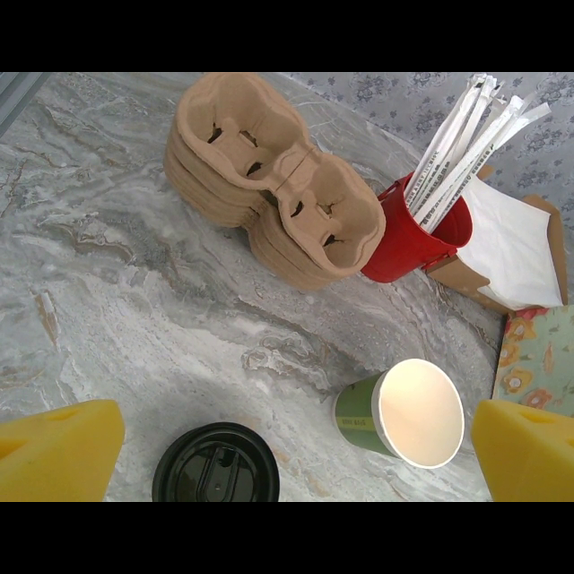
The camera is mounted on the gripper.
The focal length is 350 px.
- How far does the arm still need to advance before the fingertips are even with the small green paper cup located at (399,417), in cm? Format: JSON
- {"estimate_cm": 17.9}
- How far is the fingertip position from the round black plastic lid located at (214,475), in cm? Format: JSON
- {"estimate_cm": 22.8}
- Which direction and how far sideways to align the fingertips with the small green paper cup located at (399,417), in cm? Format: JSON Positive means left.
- {"left_cm": -9.9}
